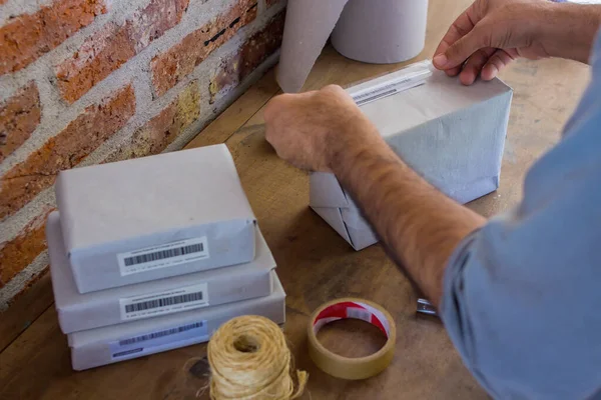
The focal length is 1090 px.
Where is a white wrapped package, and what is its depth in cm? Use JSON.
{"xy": [152, 290], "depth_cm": 118.9}
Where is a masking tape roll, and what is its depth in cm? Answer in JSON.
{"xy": [352, 363], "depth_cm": 119.4}
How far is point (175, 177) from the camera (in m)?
1.25
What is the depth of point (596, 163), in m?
0.85
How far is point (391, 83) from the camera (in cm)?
144.0
